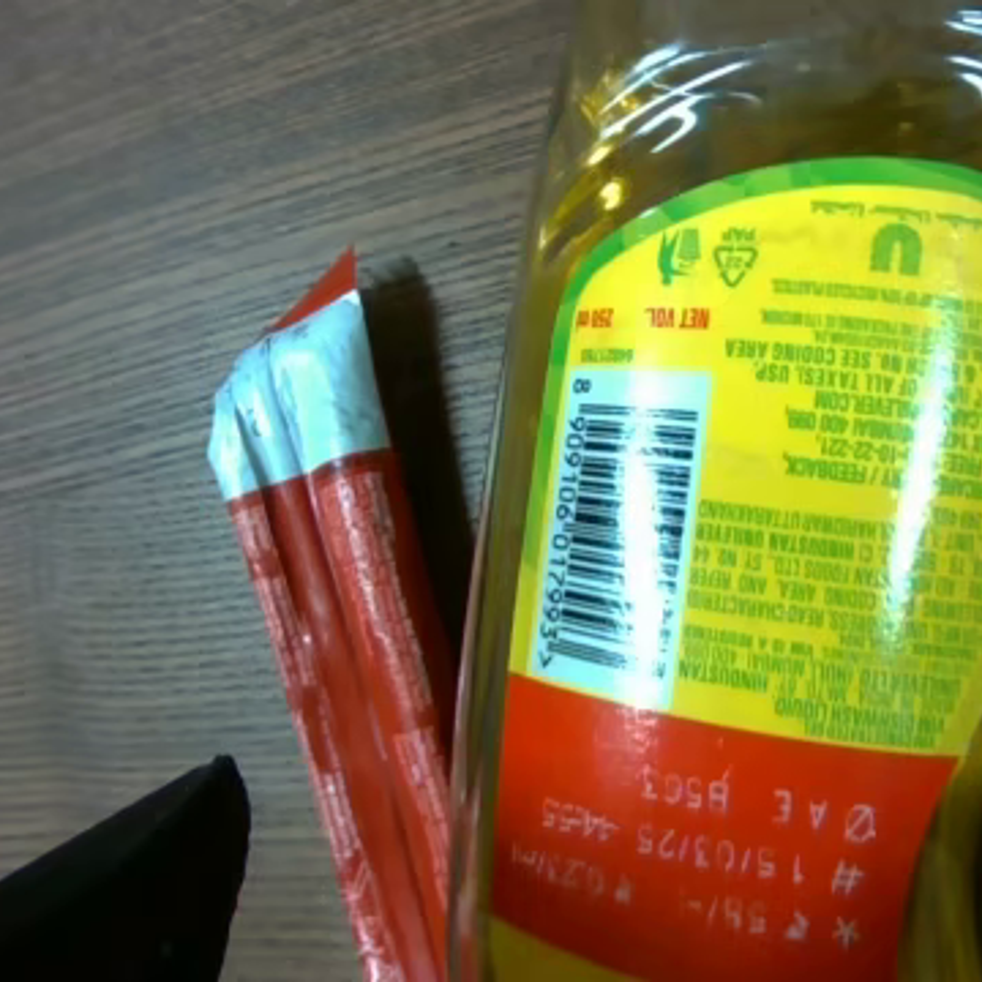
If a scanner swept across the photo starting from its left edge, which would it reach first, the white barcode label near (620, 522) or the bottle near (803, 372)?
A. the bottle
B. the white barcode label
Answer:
B
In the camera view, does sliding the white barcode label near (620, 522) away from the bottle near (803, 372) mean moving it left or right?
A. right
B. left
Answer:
B
